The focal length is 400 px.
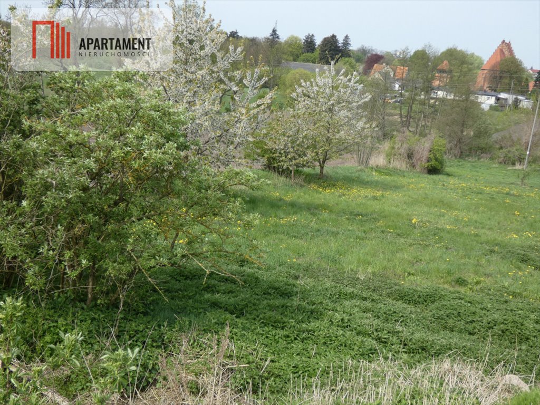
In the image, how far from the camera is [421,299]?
18.6 ft

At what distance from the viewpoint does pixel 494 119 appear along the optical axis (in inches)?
1416

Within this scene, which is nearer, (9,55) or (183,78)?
(9,55)

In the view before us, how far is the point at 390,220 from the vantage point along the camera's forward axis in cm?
1027

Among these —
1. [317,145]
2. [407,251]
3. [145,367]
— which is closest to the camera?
[145,367]

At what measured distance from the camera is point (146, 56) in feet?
30.9

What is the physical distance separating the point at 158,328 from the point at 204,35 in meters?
7.69

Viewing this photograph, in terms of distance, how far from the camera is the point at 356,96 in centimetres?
1759

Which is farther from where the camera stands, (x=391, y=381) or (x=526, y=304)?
(x=526, y=304)

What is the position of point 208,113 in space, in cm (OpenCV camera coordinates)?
(-139, -202, 913)

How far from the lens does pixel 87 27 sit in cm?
955

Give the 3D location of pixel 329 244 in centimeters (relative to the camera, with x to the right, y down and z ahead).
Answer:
(115, 81, 774)

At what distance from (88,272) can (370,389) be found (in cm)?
289

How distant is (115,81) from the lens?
4.02 meters

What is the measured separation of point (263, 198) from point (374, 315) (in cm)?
653

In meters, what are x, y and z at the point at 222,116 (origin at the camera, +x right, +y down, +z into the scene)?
(-1.13, -2.03, 9.59)

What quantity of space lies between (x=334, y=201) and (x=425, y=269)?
5094 mm

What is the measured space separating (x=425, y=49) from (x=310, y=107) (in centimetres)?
2473

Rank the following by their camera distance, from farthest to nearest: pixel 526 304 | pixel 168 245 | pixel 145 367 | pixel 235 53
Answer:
pixel 235 53, pixel 526 304, pixel 168 245, pixel 145 367

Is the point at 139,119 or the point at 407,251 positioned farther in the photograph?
the point at 407,251

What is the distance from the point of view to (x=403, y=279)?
648cm

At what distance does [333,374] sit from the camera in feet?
12.2

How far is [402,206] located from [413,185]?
5209 millimetres
